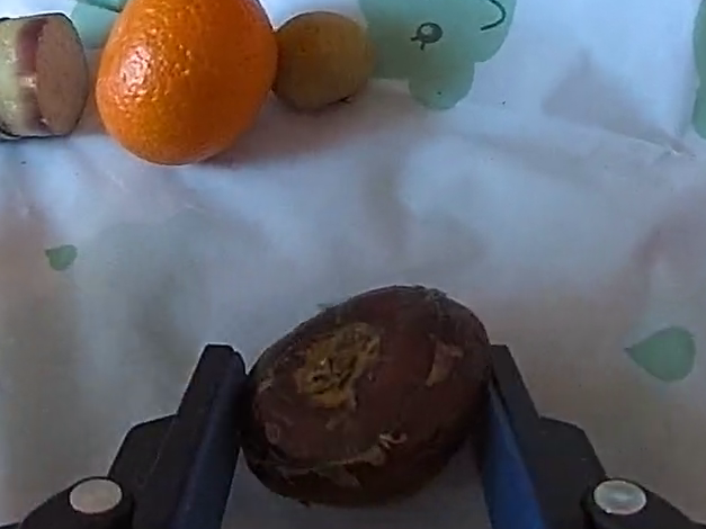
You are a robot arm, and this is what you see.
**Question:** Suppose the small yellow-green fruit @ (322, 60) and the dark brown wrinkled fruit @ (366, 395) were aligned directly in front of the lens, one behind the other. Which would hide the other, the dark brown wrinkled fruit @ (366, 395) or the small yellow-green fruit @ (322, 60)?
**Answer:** the dark brown wrinkled fruit

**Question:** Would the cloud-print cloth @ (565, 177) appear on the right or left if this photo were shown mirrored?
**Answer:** left

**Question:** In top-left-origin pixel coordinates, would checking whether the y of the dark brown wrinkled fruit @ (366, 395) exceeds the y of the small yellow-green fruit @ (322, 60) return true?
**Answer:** yes

